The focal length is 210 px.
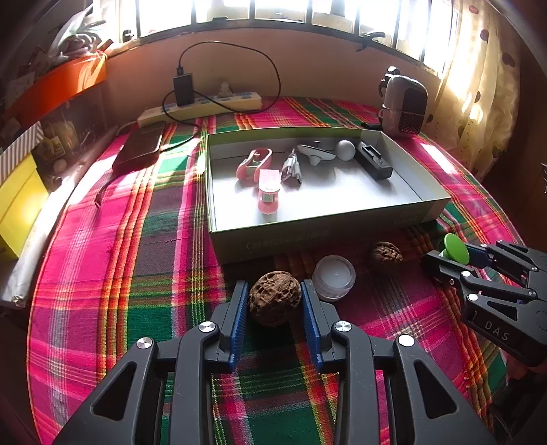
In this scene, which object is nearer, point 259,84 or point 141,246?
point 141,246

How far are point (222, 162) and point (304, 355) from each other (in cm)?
21.1

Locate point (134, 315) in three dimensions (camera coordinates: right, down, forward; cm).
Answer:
(-9.8, 5.8, 11.6)

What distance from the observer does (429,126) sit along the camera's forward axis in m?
0.57

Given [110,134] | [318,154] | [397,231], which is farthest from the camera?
[110,134]

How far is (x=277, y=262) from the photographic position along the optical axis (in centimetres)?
15.1

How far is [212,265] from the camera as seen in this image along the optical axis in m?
0.15

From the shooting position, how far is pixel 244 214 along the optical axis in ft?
0.59

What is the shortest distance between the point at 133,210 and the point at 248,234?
14.2cm

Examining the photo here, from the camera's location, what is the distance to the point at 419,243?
0.551 ft

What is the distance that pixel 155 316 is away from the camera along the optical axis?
0.390ft

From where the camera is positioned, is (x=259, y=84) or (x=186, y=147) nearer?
(x=186, y=147)

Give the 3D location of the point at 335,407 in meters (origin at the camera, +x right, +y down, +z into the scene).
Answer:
(0.036, 0.102, 0.087)

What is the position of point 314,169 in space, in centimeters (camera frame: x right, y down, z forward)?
(4.6, -7.1, 22.8)

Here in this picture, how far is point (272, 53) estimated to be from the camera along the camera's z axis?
0.37 metres

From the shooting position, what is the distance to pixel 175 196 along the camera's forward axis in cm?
19.6

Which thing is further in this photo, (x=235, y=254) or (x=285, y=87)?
(x=285, y=87)

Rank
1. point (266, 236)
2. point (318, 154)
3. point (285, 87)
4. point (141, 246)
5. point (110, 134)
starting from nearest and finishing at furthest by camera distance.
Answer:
point (266, 236) → point (141, 246) → point (318, 154) → point (110, 134) → point (285, 87)

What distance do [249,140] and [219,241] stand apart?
150mm

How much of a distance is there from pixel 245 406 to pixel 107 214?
8.72 inches

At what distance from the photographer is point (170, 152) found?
0.837 ft

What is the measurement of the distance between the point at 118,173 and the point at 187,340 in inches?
10.47

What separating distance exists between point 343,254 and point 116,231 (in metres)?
0.21
